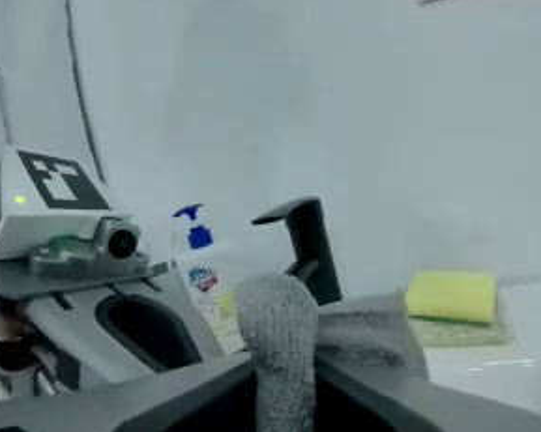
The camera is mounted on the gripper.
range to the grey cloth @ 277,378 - 3 in.
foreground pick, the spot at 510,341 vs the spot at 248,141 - The spot at 510,341.
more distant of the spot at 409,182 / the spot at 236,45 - The spot at 236,45.
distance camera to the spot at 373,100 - 13 in.
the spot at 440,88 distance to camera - 11 in.
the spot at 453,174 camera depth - 12 in.
